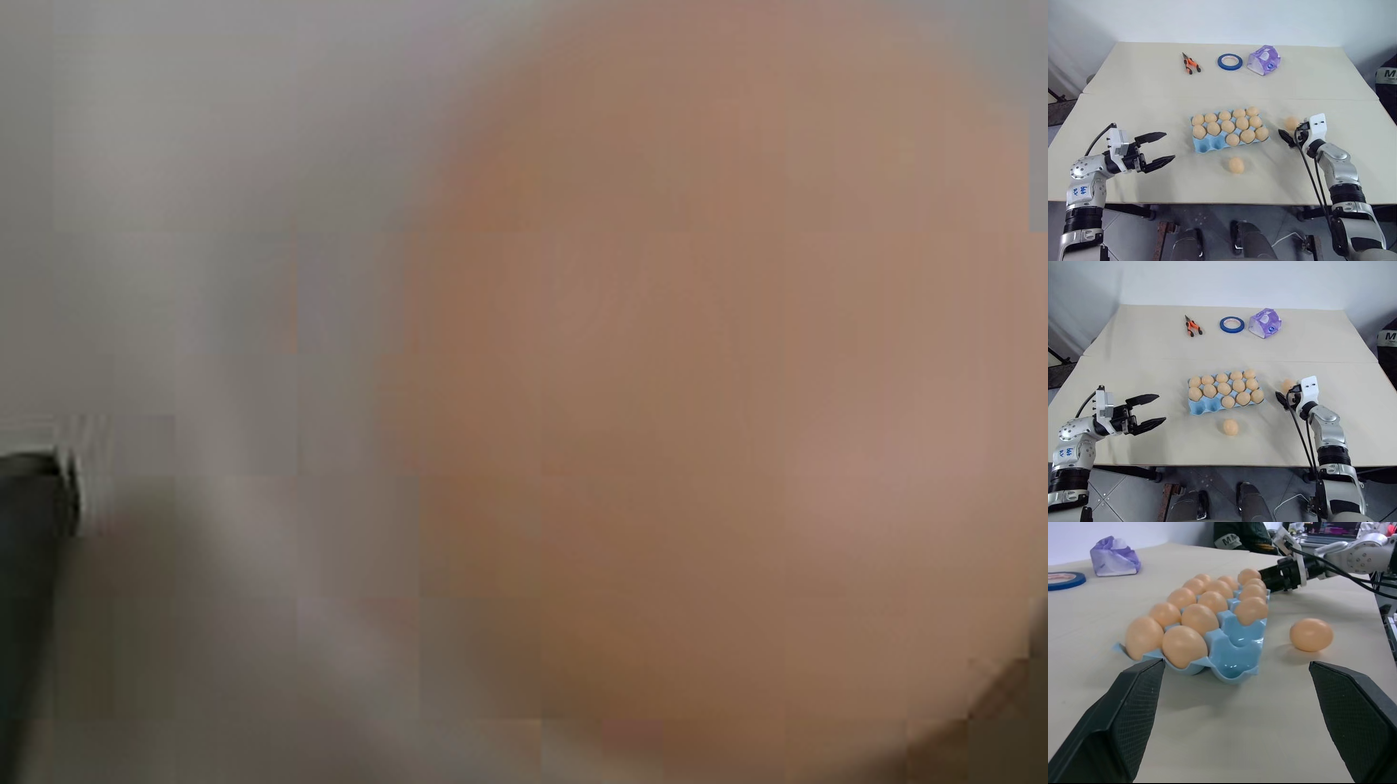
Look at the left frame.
The photo places the point at 165,9 at a depth of 0.13 metres.
The z-distance from the camera to the egg at 740,374 is 0.08 metres.
As the crow flies, the point at 253,400 to the egg at 740,374 is 0.04 metres.
The distance from the camera to the point at 840,698 is 0.08 metres.
In this image, the depth of the point at 298,713 is roughly 0.10 metres.
